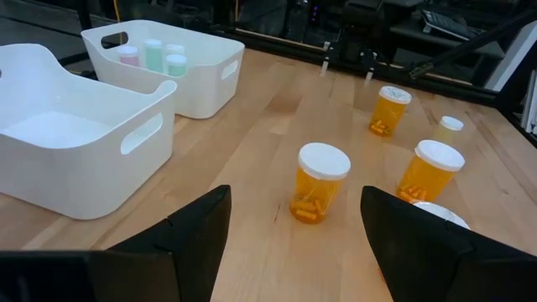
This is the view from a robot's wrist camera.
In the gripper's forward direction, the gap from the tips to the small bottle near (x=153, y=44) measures 34 cm.
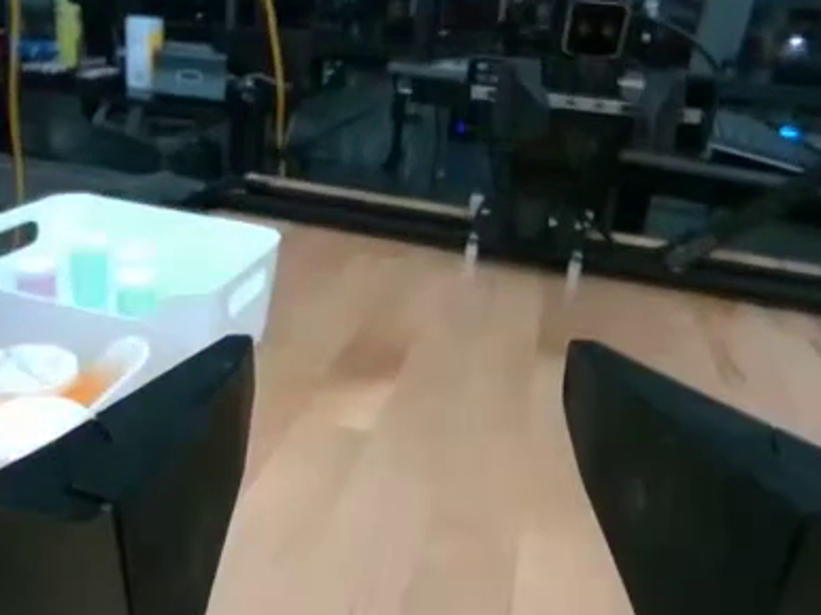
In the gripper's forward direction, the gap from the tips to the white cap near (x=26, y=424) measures 15 cm.
